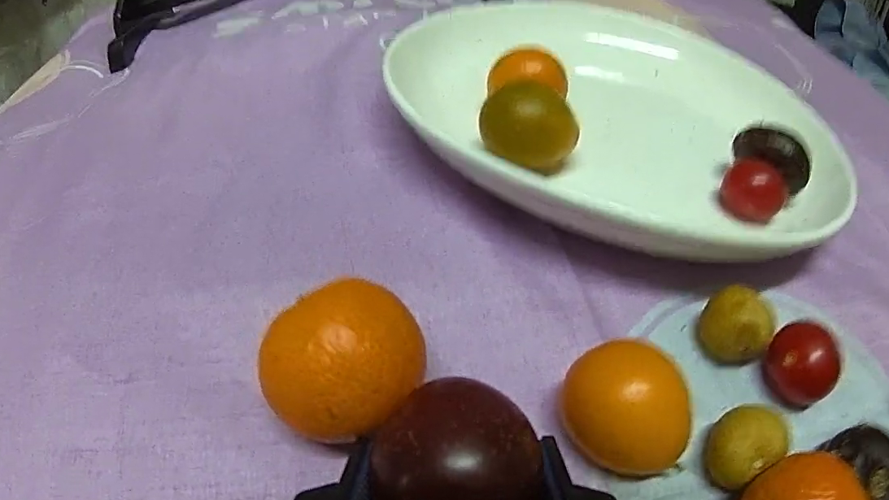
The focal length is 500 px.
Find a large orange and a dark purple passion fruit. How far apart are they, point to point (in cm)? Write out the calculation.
Large orange: at (340, 358), depth ≈ 11.2 cm
Dark purple passion fruit: at (454, 460), depth ≈ 9.7 cm
Offset across the image ≈ 3.2 cm
Depth offset = 11.2 − 9.7 = 1.5 cm
Straight-line distance = √(offset across the image² + depth offset²) = √(3.2² + 1.5²) = 3.5 cm
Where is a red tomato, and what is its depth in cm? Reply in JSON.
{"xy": [801, 363], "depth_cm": 13.7}
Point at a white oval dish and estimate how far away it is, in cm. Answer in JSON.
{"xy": [665, 220], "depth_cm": 14.6}
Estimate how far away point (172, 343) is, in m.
0.151
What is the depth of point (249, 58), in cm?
28.5
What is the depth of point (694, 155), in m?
0.233
